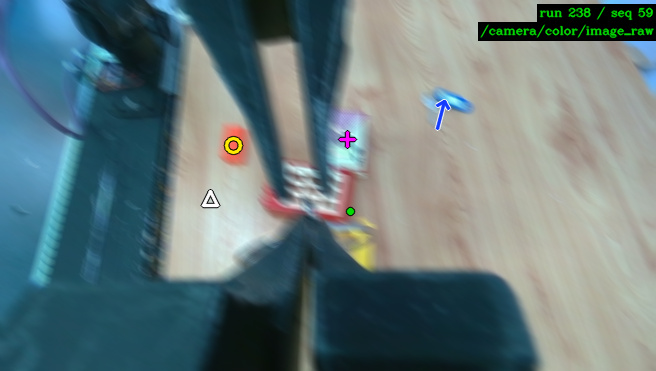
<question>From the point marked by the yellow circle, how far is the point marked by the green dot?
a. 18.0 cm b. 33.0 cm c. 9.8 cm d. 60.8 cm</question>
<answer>a. 18.0 cm</answer>
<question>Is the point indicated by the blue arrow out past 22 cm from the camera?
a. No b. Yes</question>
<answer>b. Yes</answer>
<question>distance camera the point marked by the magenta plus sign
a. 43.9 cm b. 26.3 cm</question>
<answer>a. 43.9 cm</answer>
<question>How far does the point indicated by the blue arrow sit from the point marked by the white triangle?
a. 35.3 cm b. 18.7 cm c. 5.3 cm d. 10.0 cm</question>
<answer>a. 35.3 cm</answer>
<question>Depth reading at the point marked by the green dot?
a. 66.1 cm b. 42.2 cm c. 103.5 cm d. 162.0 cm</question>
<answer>b. 42.2 cm</answer>
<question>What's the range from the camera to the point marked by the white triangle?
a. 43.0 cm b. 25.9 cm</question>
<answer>a. 43.0 cm</answer>
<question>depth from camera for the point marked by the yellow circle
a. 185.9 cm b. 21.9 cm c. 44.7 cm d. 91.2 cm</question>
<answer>c. 44.7 cm</answer>
